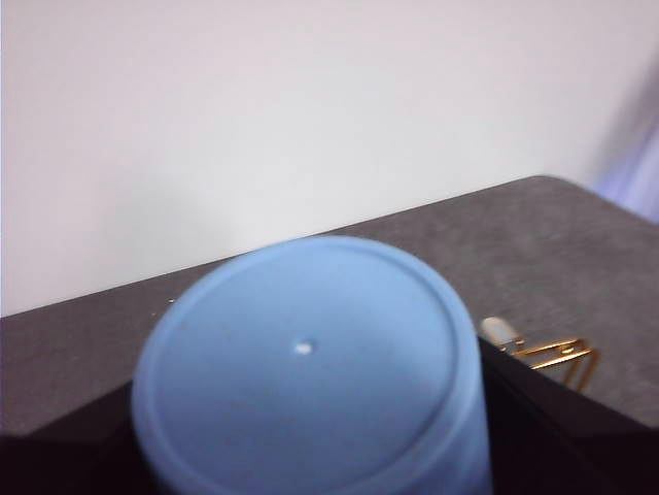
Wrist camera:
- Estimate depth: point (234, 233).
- 66.0 cm
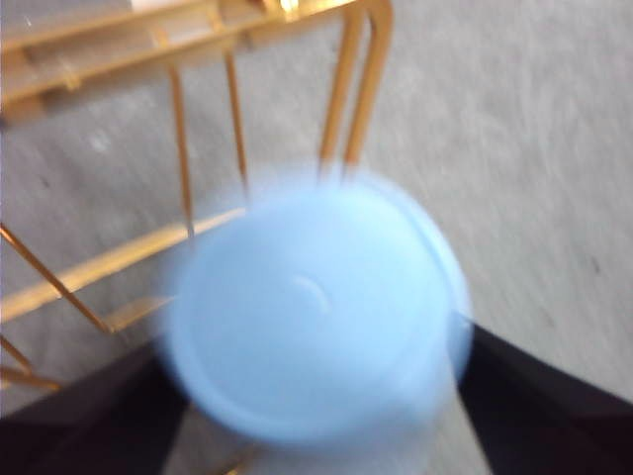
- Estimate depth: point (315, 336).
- 8.3 cm
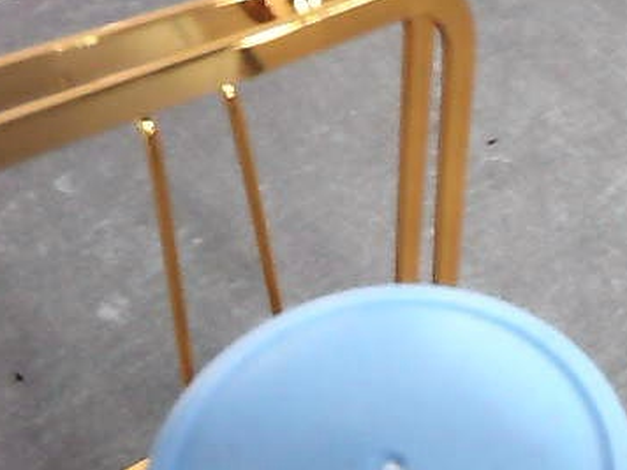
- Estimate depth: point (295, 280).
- 32.5 cm
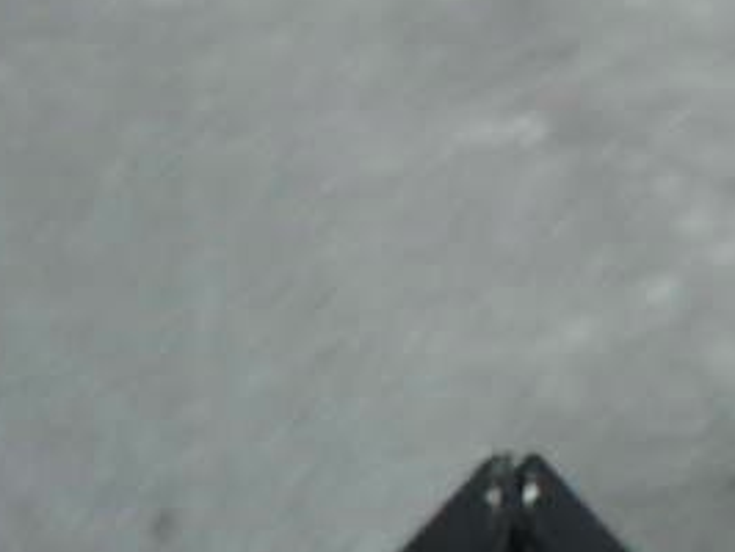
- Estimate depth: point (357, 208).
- 38.7 cm
